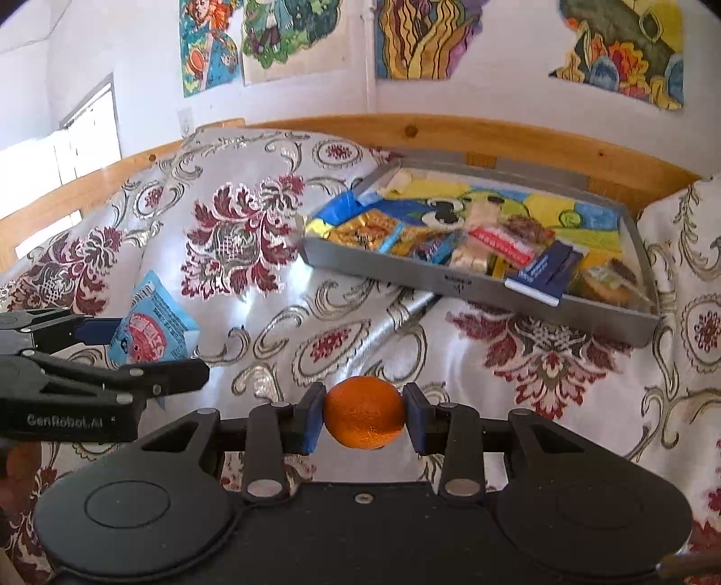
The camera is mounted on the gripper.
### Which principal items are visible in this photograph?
Orange, grippers, tray of packets, patterned fabric, wooden rail, colourful pictures

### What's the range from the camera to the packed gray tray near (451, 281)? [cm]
~28.3 centimetres

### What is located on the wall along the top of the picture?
Several colourful pictures are displayed on the wall.

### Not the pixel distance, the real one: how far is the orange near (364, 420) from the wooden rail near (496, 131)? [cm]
~45.3 centimetres

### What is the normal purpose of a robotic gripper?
A robotic gripper is normally used to grasp, hold and move objects.

